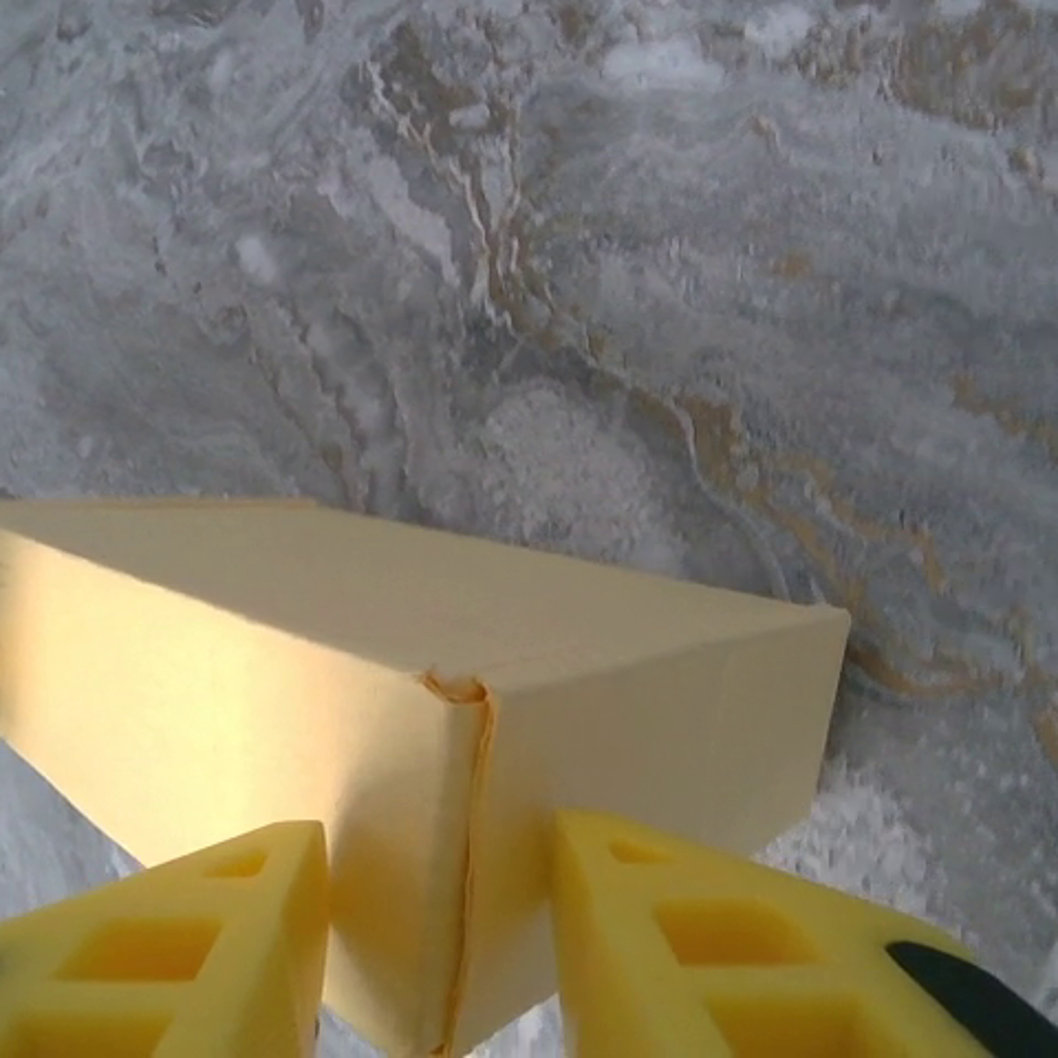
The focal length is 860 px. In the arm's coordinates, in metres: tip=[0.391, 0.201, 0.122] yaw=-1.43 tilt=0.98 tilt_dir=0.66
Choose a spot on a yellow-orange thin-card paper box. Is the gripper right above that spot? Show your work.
Yellow-orange thin-card paper box: pixel (219, 671)
Going straight down, the gripper lands at: (435, 855)
Gap right in the image ≈ -0.027 m
Gap up in the image ≈ 0.022 m
Image right, in the arm's axes = (cos(yaw), sin(yaw)) = (cos(-1.43), sin(-1.43)) = (0.140, -0.990)
Image up, in the arm's axes = (-sin(yaw), cos(yaw)) = (0.990, 0.140)
Move = gap right × image right + gap up × image up = -0.027 × (0.140, -0.990) + 0.022 × (0.990, 0.140) = (0.018, 0.030) m
Target = tip + move = (0.391, 0.201) + (0.018, 0.030) = (0.409, 0.231) m
Distance to move = √(0.018² + 0.030²) = 0.035 m
Lined up (within 0.02 m)? 0.035 ≥ 0.02, so no
